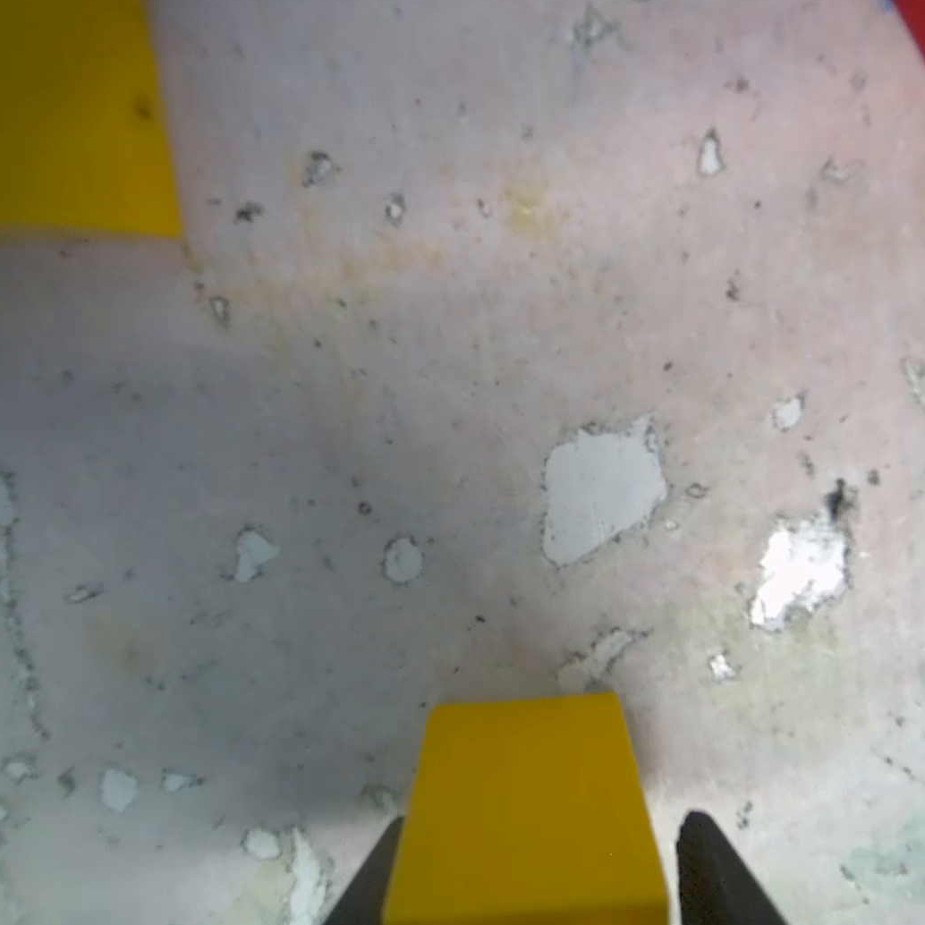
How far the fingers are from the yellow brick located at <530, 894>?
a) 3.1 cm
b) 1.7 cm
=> a) 3.1 cm
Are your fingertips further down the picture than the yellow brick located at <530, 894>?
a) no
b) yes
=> a) no
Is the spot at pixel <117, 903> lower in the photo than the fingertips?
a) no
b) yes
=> b) yes
